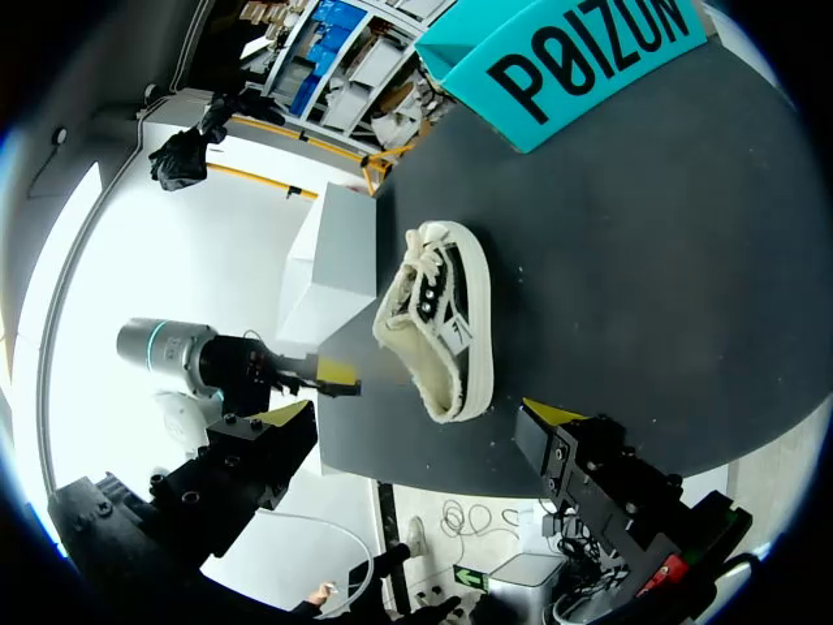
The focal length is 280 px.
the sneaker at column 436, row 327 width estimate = 141mm
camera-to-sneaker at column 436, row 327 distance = 285mm
